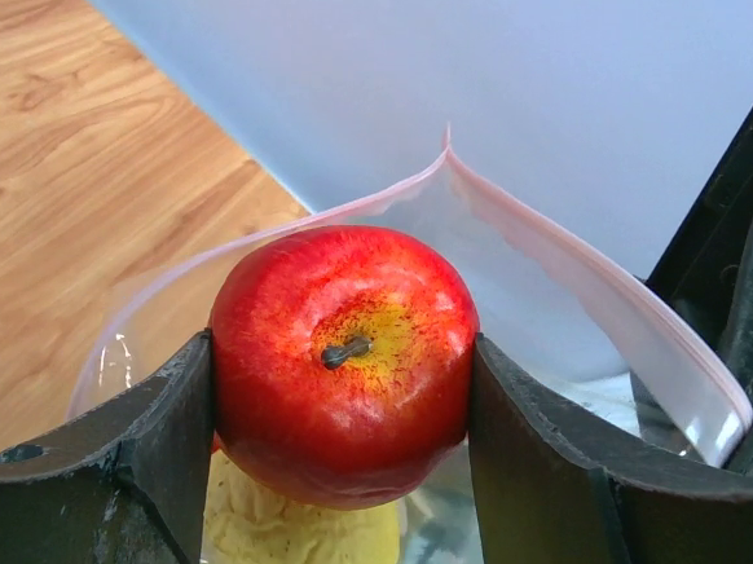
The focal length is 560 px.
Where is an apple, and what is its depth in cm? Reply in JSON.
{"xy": [346, 356], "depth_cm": 12.1}
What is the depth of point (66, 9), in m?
0.576
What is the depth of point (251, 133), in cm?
72.3
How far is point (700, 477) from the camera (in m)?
0.064
